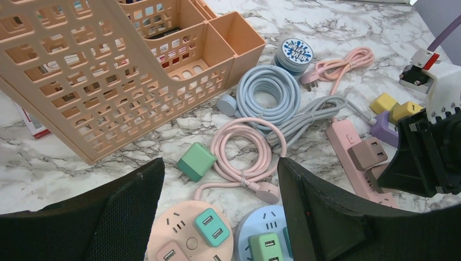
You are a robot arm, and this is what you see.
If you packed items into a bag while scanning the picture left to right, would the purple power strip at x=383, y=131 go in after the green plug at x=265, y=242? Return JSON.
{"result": "yes"}
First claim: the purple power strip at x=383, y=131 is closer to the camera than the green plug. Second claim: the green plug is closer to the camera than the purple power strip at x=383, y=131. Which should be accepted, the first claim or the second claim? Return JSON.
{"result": "the second claim"}
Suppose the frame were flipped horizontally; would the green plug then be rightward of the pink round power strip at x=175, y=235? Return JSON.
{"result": "no"}
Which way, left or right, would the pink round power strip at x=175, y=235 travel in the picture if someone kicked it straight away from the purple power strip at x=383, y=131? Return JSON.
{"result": "left"}
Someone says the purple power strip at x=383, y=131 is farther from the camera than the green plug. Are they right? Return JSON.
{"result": "yes"}
